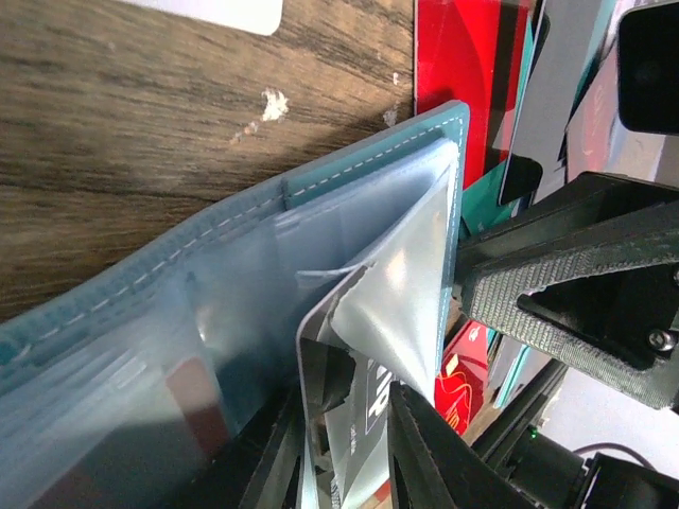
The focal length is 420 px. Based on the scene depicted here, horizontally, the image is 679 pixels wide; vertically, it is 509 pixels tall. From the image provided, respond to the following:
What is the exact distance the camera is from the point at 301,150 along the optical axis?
0.076 m

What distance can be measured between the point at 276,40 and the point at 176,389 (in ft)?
0.187

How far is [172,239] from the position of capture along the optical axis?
60 mm

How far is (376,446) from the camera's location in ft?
0.404

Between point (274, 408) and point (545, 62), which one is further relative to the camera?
point (545, 62)

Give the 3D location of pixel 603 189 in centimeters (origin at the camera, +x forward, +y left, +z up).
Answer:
(14.6, -9.2, 2.4)

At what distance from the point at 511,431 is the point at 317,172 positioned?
1.382ft

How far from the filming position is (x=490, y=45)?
0.363ft

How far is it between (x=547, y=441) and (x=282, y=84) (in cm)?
48.2

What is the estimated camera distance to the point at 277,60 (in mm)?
65

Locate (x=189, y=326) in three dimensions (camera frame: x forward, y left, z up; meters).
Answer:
(0.065, 0.024, -0.011)

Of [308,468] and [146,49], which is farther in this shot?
[308,468]

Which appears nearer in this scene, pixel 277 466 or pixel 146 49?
pixel 146 49

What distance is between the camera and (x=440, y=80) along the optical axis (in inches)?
3.91

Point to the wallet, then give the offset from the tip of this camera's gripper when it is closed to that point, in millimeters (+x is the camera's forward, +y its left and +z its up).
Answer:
[317, 213], offset (-17, 5, 43)

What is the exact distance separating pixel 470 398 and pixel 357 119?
191mm

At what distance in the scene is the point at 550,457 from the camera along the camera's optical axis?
1.364ft

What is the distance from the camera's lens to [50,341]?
51 mm
